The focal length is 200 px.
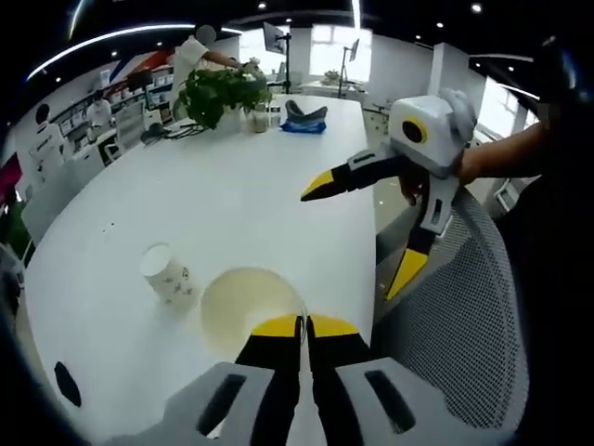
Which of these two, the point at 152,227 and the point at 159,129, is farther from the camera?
the point at 159,129

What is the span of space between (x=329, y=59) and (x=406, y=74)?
2133 mm

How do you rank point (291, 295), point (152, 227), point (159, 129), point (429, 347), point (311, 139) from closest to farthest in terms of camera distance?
1. point (291, 295)
2. point (429, 347)
3. point (152, 227)
4. point (311, 139)
5. point (159, 129)

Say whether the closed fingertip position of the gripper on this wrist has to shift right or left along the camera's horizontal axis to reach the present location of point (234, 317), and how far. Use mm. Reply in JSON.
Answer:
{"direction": "left", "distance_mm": 44}

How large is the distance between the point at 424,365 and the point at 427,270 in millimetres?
149

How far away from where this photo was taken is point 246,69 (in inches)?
22.38

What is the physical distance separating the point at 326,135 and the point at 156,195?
2.072 ft

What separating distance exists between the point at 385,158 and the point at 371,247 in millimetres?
171

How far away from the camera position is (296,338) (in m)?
0.082

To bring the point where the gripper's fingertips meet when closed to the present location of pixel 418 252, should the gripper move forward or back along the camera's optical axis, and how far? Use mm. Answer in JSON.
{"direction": "forward", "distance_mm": 27}

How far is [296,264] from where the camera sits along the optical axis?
0.296m

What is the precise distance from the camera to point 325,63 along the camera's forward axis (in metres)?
3.979

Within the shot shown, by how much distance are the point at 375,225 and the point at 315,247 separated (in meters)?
0.134

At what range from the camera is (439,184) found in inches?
6.33

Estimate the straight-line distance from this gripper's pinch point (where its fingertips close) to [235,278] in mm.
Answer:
45

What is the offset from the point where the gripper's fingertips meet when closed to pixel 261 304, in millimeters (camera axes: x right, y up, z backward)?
(-25, -6, -2)

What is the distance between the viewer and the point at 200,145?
2.129 feet

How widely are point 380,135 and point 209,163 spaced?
3571mm

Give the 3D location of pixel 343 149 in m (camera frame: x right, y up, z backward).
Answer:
(0.143, 0.247, -0.621)

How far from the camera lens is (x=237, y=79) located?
0.552 metres

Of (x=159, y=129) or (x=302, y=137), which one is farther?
(x=159, y=129)

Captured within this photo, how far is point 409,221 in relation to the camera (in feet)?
0.946

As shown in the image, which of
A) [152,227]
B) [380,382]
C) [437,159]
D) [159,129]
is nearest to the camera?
[380,382]

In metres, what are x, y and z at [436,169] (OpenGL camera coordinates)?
(0.133, 0.052, -0.155)

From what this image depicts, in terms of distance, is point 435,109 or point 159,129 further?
point 159,129

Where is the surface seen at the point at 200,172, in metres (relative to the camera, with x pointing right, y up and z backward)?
(-0.287, 0.142, -0.491)

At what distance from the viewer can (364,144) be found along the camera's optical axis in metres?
0.672
